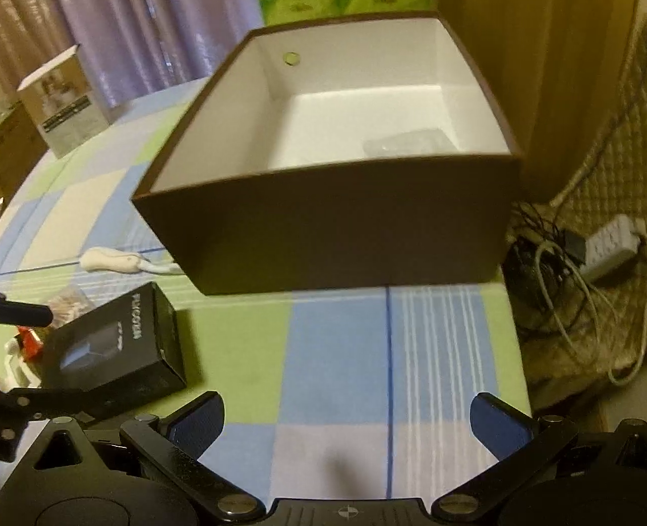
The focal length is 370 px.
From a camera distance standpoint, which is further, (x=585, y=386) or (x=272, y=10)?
(x=585, y=386)

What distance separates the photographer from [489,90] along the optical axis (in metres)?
0.248

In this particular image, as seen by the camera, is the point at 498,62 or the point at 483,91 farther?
the point at 498,62

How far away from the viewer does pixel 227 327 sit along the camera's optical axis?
29.4 centimetres

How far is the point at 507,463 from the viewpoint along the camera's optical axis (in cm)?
6.2

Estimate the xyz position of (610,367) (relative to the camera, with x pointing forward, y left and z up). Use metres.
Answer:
(0.495, -0.496, -0.167)

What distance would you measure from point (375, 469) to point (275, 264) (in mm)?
158

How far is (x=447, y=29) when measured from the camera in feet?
1.183

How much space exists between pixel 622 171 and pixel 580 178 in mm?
144

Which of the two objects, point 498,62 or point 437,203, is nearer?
point 437,203

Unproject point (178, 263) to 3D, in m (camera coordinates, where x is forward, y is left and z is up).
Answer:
(0.282, 0.114, 0.002)

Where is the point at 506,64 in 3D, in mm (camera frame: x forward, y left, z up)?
(606, -346, 401)

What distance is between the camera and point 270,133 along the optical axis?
462mm

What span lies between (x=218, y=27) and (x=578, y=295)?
1.535m

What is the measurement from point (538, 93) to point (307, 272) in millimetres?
689

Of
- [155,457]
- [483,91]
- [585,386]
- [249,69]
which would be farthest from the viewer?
[585,386]

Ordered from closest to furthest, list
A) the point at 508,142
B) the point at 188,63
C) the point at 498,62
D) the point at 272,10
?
the point at 508,142 < the point at 272,10 < the point at 498,62 < the point at 188,63

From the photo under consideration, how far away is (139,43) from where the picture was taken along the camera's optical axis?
1250 mm

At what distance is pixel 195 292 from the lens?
1.068 ft

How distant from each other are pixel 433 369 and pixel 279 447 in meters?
0.116

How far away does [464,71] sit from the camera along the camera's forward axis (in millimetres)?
308

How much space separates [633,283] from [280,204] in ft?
2.214

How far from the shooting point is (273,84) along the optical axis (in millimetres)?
500
